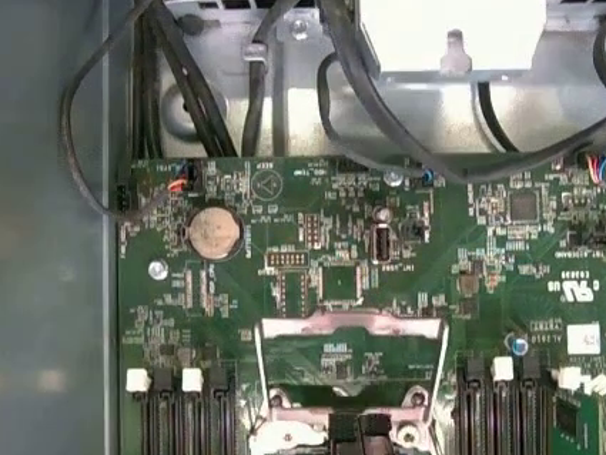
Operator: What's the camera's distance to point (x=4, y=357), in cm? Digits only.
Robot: 15.6
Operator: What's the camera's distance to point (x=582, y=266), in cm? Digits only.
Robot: 22.0
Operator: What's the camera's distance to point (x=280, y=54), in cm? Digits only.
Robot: 24.3
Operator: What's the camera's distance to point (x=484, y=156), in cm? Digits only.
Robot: 22.3
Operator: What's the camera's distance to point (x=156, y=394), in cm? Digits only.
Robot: 21.8
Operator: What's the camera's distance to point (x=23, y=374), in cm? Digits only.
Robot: 16.6
